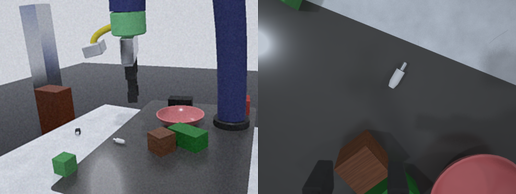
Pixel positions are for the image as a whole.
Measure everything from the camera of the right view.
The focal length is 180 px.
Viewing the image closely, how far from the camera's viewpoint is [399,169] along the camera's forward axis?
0.100 m

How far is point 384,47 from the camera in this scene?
0.214m

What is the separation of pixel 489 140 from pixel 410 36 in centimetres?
17.6

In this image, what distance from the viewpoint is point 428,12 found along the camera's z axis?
21.0 centimetres

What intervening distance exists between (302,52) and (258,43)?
0.049 meters

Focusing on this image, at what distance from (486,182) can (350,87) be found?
0.757ft

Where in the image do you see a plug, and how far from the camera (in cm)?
(397,76), 21.2 cm

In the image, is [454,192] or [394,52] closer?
[394,52]

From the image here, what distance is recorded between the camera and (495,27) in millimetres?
222

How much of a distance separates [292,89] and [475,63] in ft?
0.746

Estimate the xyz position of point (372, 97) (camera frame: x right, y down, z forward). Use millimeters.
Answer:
(-18, 1, 227)

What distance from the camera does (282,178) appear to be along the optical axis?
24.0 cm

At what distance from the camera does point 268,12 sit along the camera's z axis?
0.193 meters

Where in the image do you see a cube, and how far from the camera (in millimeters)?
(362, 163), 197 millimeters

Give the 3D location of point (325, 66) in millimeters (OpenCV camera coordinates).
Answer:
(-74, -37, 212)

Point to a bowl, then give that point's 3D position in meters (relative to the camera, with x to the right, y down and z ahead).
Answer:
[479,188], at (0.131, 0.129, 0.267)

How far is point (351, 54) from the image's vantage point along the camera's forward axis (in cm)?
21.2

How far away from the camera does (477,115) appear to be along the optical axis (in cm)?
24.5
